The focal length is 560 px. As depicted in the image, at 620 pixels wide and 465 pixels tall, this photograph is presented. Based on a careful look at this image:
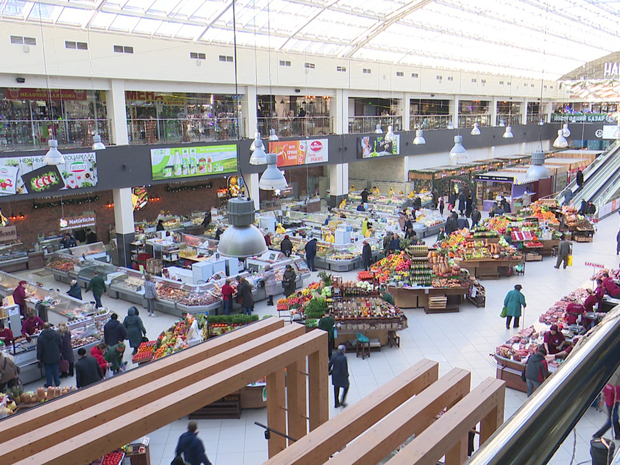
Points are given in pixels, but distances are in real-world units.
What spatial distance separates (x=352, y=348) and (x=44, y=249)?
11949 mm

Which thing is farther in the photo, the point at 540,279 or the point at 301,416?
the point at 540,279

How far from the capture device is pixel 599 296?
32.5 ft

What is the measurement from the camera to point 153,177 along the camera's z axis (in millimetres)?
18259

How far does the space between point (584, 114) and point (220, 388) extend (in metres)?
41.5

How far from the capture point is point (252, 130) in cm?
2075

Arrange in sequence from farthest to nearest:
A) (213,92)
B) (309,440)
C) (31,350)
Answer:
(213,92) > (31,350) > (309,440)

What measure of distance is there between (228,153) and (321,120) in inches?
216

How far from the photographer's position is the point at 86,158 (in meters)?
16.5

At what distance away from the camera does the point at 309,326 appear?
10.5 m

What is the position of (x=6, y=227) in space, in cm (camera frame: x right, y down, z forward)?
(-967, -17, 1830)

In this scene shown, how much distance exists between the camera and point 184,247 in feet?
58.4

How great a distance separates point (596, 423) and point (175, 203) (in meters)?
22.8

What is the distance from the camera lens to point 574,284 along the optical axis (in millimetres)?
14333

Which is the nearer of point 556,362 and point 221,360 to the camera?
point 221,360

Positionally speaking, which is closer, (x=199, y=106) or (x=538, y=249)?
(x=538, y=249)

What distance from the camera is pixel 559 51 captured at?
115 feet

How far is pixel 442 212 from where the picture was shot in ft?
77.6

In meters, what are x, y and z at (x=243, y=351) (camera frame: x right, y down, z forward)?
(-0.45, 0.81, 3.84)

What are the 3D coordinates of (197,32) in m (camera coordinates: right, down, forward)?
(-3.77, -6.76, 19.05)

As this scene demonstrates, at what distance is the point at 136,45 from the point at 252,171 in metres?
5.93

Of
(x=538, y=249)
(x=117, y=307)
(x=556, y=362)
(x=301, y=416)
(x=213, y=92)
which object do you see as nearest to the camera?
(x=301, y=416)

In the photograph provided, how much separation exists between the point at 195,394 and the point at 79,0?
603 inches
